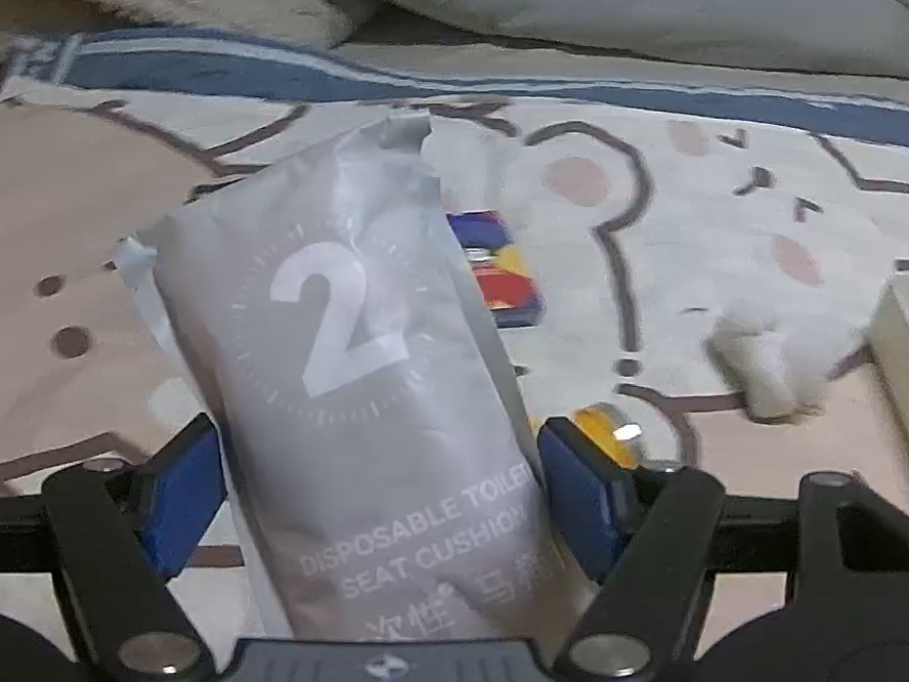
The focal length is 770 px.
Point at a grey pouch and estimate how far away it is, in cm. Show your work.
Location: (314, 293)
Endpoints: (227, 464), (511, 369)
Span in the image = √((511 − 227)² + (464 − 369)²) = 299 px
Actual span ≈ 5.4 cm
Distance from the camera = focal length × actual span / span in the image = 770 × 5.4 / 299 = 13.9 cm
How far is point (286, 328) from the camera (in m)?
0.13
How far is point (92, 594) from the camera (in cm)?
6.9
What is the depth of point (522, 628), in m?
0.12
